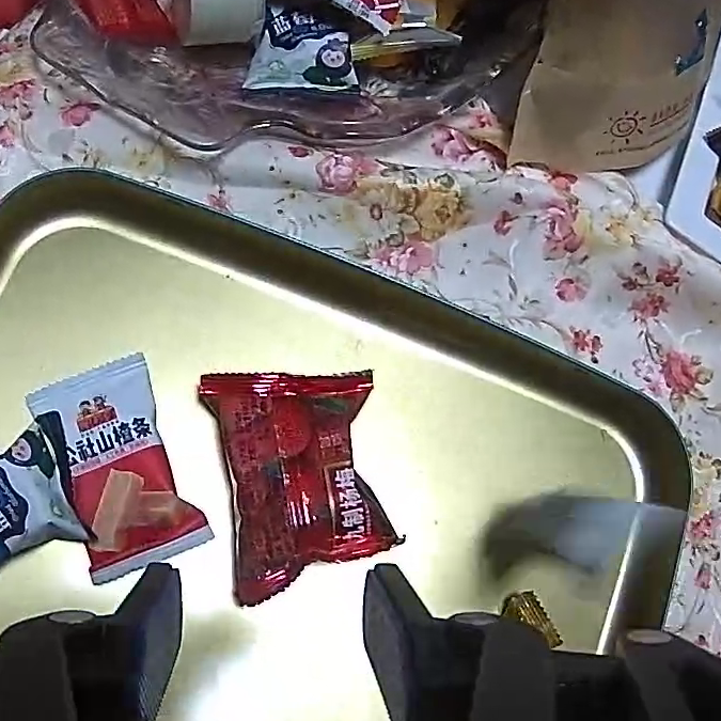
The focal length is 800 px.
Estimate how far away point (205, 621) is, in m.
0.282
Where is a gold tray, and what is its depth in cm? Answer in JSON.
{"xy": [159, 297], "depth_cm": 31.0}
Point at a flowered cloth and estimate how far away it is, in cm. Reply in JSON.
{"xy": [588, 277], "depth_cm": 33.9}
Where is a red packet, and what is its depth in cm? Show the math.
Location: (298, 470)
Opposite edges: (282, 373), (319, 562)
Span in the image = sqrt((319 - 282)^2 + (562 - 373)^2) = 193 px
Real span: about 6.9 cm
Distance = focal length * real span / span in the image = 800 * 6.9 / 193 = 28.6 cm
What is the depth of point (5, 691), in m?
0.080
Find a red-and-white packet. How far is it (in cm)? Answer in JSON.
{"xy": [122, 470], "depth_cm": 28.1}
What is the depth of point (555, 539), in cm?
30.8
